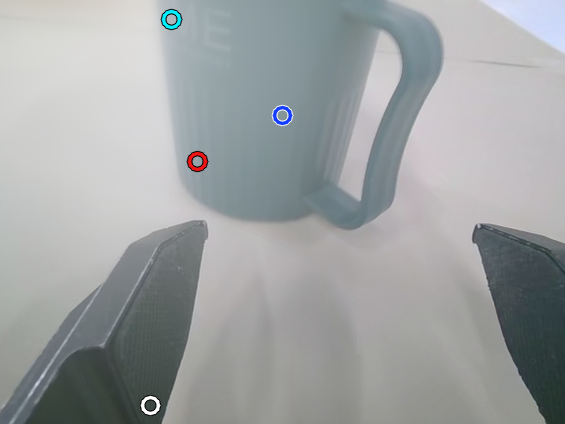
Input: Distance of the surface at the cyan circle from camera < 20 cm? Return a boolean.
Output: True
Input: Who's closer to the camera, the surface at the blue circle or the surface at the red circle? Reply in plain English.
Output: It looks like the surface at the blue circle is nearer.
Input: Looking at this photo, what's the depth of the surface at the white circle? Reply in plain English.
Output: I'd estimate 6.7 cm.
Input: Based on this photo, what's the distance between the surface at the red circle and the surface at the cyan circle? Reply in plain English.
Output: ~5.2 cm
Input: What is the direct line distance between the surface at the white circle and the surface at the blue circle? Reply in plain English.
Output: Around 9.5 cm.
